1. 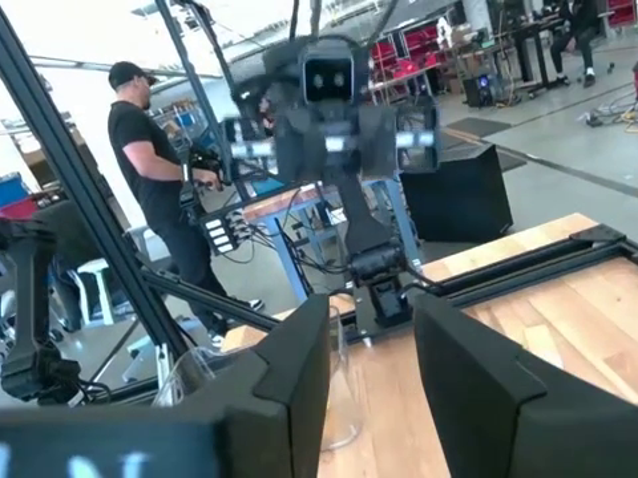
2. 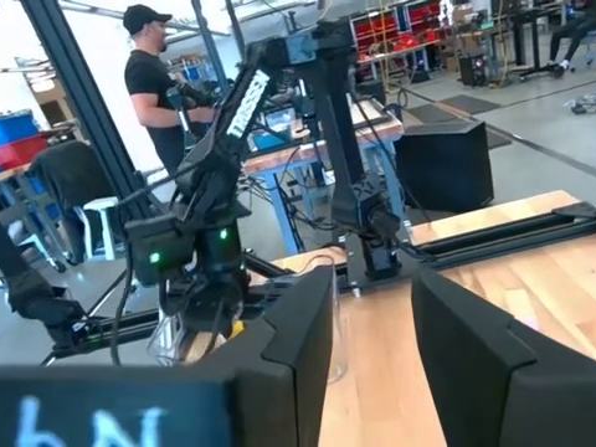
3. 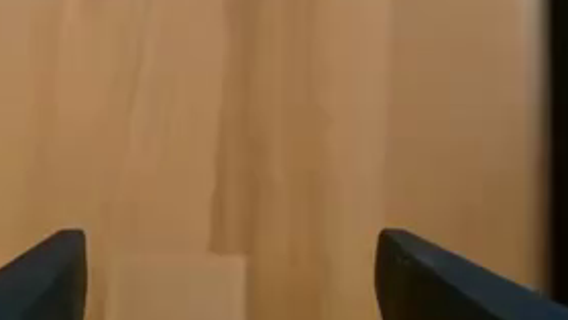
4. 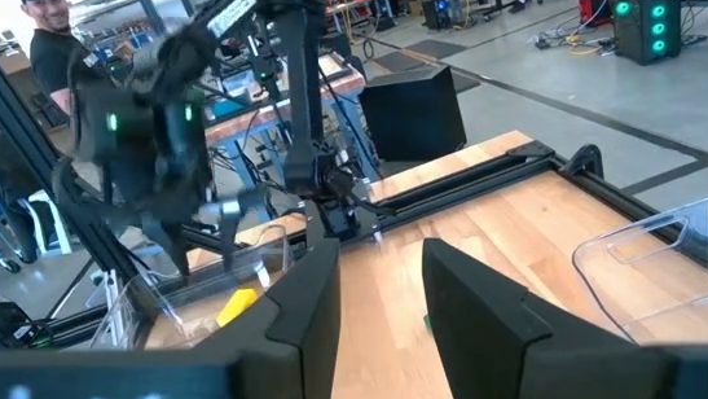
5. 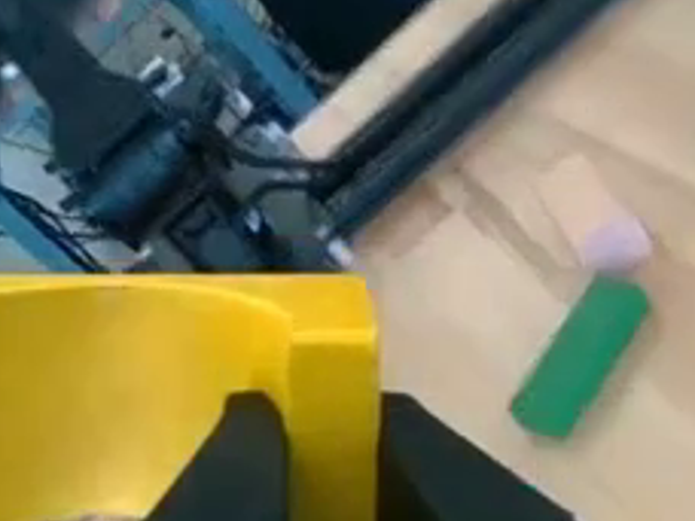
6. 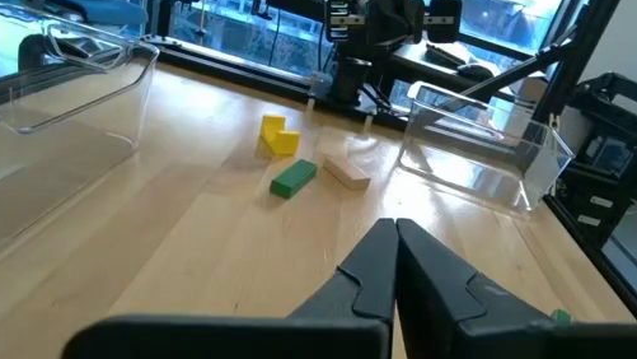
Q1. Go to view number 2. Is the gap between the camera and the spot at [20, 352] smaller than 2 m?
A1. Nope

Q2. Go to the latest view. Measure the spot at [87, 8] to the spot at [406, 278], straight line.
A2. About 3.37 m

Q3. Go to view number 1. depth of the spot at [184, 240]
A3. About 2.05 m

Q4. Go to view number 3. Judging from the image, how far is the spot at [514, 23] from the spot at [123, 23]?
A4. About 0.14 m

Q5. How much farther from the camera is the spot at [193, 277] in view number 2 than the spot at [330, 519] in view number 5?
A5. 0.43 m

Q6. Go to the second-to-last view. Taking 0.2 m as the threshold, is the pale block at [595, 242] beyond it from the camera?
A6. Yep

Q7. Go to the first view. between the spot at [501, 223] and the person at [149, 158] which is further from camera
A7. The spot at [501, 223]

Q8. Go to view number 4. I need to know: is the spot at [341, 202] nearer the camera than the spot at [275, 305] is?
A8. Nope

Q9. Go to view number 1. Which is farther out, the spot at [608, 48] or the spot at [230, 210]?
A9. The spot at [608, 48]

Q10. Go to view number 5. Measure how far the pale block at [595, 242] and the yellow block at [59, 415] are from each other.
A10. About 0.37 m

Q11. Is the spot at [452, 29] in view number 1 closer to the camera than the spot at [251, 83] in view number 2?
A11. Nope

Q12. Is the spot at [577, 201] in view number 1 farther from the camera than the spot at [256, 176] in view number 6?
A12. Yep

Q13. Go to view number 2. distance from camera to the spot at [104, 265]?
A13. About 3.62 m

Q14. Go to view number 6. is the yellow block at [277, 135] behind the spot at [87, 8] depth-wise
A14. Nope

